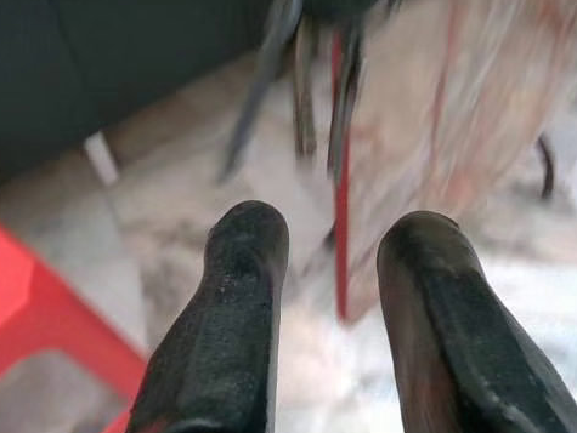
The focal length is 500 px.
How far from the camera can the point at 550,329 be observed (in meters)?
0.909

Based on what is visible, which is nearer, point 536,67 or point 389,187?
point 389,187

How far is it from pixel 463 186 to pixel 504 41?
8.97 inches

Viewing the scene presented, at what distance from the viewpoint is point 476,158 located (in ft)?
2.389

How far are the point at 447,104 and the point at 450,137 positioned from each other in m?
0.064

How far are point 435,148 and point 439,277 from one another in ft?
1.789

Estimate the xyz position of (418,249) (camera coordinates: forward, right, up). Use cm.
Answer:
(8.5, 2.2, -0.6)

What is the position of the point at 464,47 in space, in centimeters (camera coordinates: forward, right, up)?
(51.4, 18.4, 17.6)

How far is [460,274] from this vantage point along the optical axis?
7.3cm

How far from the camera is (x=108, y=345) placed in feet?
2.091

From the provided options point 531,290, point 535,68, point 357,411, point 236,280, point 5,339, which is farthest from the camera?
point 531,290

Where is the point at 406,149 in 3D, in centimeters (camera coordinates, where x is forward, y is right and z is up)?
(53.1, 12.7, 7.1)

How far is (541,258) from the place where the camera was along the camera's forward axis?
100.6cm

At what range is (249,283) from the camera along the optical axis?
0.236 feet

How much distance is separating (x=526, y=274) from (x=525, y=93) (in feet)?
1.310

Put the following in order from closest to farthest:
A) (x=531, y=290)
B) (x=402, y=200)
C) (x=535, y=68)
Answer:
(x=402, y=200)
(x=535, y=68)
(x=531, y=290)

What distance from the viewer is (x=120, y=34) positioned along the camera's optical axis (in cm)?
88.9

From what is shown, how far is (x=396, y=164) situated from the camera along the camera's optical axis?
532 millimetres

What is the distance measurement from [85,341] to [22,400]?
43.6 cm

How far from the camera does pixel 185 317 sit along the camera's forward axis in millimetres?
66

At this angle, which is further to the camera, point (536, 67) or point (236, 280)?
point (536, 67)

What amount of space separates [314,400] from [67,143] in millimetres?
653

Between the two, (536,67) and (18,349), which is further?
(536,67)
